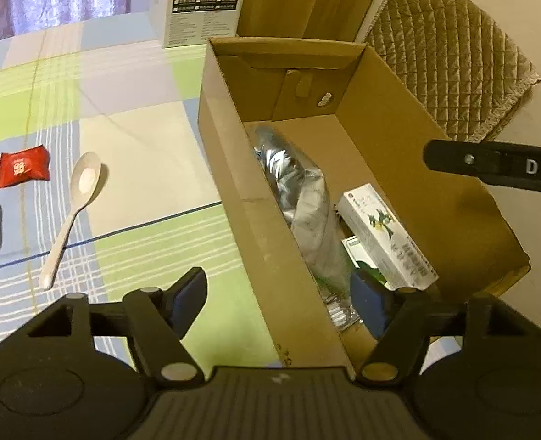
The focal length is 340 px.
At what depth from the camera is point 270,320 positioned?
297 mm

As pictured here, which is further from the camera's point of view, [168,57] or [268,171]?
[168,57]

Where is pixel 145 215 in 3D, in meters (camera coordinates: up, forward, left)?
(0.004, 0.344, 0.130)

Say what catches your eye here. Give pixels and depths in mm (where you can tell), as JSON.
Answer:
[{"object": "quilted chair", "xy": [446, 50], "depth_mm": 620}, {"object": "silver foil bag", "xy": [309, 201], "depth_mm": 287}, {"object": "open cardboard box", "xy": [231, 183]}, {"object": "red packet", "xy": [23, 171], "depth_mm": 309}, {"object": "white spoon", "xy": [72, 211], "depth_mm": 320}]

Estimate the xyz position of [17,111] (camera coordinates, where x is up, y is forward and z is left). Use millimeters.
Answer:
(140, 363, 352)

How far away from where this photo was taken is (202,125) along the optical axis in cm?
39.2

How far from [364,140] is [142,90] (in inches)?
12.53

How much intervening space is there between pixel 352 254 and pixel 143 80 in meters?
0.372

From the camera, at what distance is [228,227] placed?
1.184 feet

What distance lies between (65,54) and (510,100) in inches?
32.15

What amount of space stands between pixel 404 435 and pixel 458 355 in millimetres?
26

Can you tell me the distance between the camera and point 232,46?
0.331m

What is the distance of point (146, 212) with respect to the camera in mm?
346

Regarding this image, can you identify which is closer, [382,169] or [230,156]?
[230,156]

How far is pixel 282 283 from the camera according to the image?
0.810 feet

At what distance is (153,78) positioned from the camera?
453 millimetres

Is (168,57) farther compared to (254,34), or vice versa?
(254,34)

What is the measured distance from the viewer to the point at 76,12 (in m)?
1.096
